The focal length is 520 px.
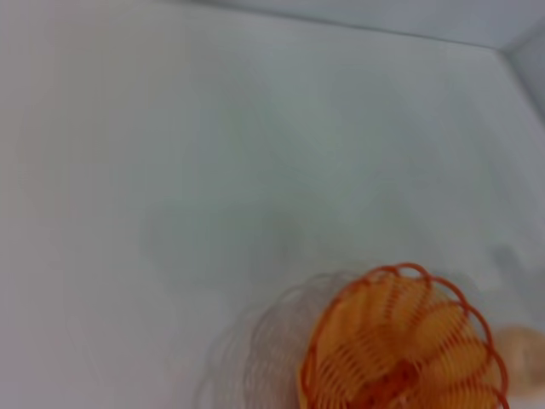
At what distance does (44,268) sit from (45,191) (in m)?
0.042

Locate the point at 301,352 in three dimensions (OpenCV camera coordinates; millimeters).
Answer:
(20, 86, 307)

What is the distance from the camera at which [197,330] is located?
0.275 m

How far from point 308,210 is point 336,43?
0.681 ft

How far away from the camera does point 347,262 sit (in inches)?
14.41

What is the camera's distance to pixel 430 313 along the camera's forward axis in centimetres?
34.2

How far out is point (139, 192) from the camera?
29.5 cm

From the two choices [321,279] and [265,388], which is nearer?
[265,388]

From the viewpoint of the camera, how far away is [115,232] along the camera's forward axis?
27.6 centimetres

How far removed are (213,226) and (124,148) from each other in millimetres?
69

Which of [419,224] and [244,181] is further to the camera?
[419,224]

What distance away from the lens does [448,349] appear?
1.127ft

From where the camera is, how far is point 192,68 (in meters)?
0.365

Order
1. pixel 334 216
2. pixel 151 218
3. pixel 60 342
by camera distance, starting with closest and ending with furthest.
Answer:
pixel 60 342
pixel 151 218
pixel 334 216

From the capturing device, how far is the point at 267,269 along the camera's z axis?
12.66 inches

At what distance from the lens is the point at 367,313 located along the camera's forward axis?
0.317 meters

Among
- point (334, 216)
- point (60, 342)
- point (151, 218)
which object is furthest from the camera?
point (334, 216)

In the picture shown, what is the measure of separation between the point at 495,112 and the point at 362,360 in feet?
1.535

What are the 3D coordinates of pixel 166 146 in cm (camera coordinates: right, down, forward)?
(-6.2, -3.7, 32.0)

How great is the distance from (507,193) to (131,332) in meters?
0.461

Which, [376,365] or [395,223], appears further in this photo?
[395,223]

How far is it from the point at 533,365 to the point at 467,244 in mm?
124

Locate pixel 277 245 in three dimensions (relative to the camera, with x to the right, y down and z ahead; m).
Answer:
(0.007, 0.025, 0.335)
